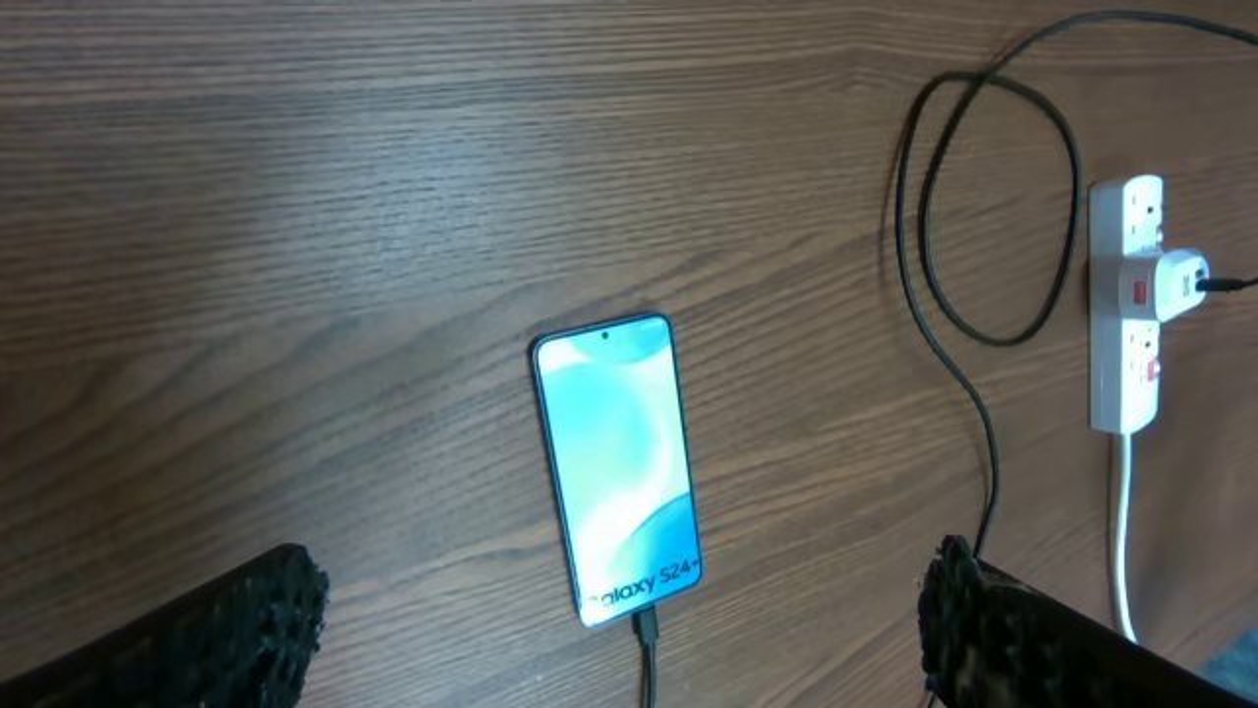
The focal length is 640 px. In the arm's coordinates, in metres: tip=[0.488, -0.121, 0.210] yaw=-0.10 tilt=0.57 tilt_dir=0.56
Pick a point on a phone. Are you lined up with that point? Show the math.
Phone: pixel (604, 364)
Going straight down, the gripper lands at: (409, 377)
Gap right in the picture ≈ 0.091 m
Gap up in the picture ≈ 0.002 m
Picture right, in the arm's axes = (cos(yaw), sin(yaw)) = (cos(-0.10), sin(-0.10)) = (0.995, -0.100)
Picture up, in the arm's axes = (-sin(yaw), cos(yaw)) = (0.100, 0.995)
Move = gap right * picture right + gap up * picture up = 0.091 * (0.995, -0.100) + 0.002 * (0.100, 0.995) = (0.091, -0.007) m
Target = tip + move = (0.488, -0.121) + (0.091, -0.007) = (0.579, -0.128) m
Length of the move = sqrt(0.091^2 + (-0.007)^2) = 0.091 m
Lined up (within 0.02 m)? 0.091 >= 0.02, so no
